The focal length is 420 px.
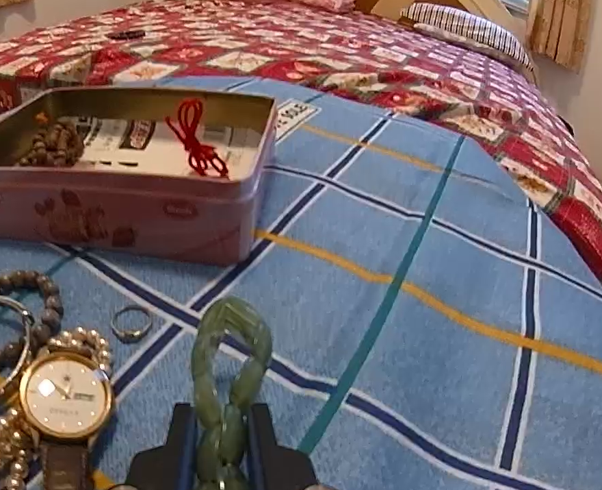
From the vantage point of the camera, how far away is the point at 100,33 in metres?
0.862

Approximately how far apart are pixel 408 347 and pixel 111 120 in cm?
29.3

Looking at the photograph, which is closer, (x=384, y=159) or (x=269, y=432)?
(x=269, y=432)

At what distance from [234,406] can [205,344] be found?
0.025 metres

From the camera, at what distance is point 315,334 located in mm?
182

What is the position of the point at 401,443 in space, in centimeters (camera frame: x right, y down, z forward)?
(4.0, 7.2, 14.2)

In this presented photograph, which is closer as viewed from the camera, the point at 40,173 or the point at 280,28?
the point at 40,173

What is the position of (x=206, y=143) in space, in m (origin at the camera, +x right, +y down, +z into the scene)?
(-0.072, -0.082, 0.323)

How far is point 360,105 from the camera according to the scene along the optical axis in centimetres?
43.5

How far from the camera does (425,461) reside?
137 millimetres

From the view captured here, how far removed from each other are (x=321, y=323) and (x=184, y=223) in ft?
0.268

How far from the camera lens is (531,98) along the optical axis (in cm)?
103.8

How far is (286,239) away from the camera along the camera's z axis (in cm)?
23.8

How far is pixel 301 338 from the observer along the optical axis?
0.179 meters

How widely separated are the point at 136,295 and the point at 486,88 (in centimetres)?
92.5

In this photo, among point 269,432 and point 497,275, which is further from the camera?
point 497,275

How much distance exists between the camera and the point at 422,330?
0.191m

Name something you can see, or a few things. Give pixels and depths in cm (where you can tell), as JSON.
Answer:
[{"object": "brown bead bracelet", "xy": [48, 292]}, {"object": "ring", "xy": [130, 322]}, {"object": "open pink tin", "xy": [106, 212], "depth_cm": 19.8}, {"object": "green linked bracelet", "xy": [232, 336]}, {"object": "gold watch", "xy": [65, 394], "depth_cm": 12.2}]
